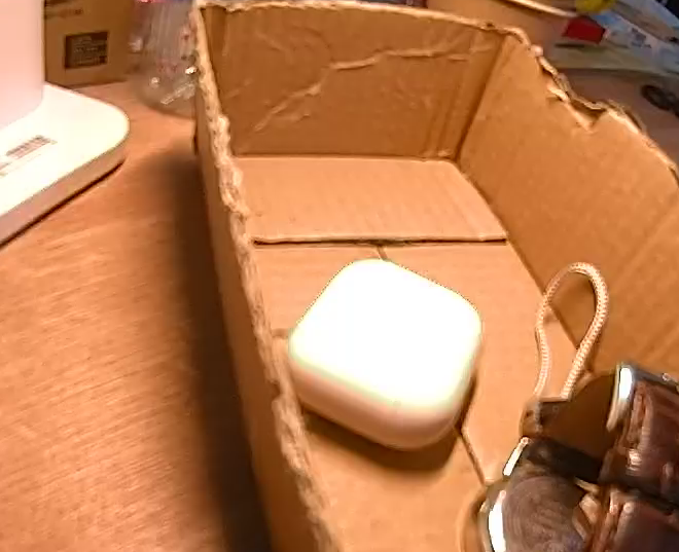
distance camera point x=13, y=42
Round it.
It's about 20 cm away.
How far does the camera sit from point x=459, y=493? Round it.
I'd say 15 cm.
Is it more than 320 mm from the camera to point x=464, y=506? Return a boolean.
False
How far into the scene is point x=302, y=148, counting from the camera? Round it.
Maybe 25 cm.
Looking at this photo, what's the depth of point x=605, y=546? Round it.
8 cm.
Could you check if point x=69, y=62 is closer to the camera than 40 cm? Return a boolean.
True
